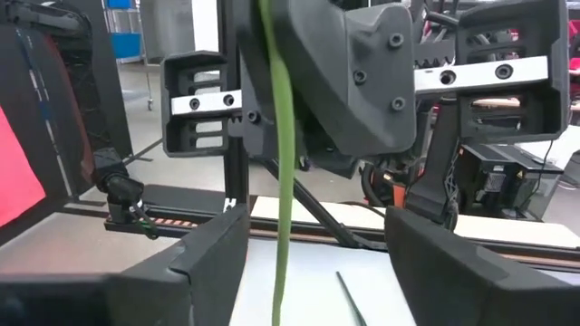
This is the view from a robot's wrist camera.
Could you check if the spot at column 55, row 174 is closer to the camera than 90 cm?
(1) Yes (2) No
(2)
Could you check if the spot at column 96, row 141 is closer to the camera than 25 cm?
(1) No (2) Yes
(1)
Could you check if the spot at column 202, row 184 is closer to the camera than 500 cm?
(1) No (2) Yes
(2)
